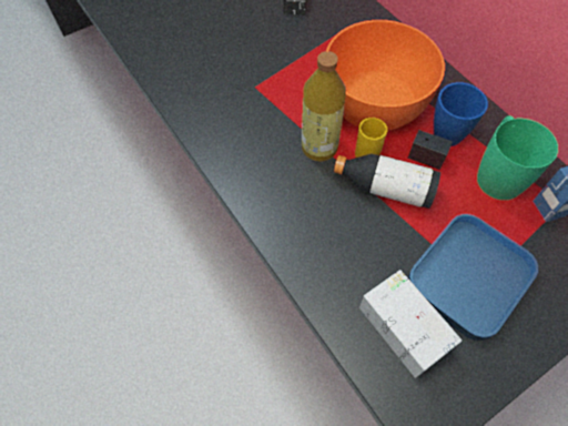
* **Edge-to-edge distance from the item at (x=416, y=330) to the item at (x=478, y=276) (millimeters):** 11mm
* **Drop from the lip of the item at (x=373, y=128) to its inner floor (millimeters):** 69mm
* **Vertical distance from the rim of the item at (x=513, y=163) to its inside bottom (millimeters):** 108mm
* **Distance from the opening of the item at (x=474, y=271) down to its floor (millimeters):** 20mm
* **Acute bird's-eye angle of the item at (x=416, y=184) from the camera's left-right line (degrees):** 19°
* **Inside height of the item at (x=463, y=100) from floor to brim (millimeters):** 94mm
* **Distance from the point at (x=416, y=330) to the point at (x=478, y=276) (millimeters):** 167mm
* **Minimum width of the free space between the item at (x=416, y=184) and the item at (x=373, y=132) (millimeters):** 8mm
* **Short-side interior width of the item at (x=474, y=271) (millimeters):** 144mm
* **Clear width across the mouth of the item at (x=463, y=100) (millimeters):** 77mm
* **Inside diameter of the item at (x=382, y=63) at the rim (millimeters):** 205mm
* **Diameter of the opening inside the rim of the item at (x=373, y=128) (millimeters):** 43mm
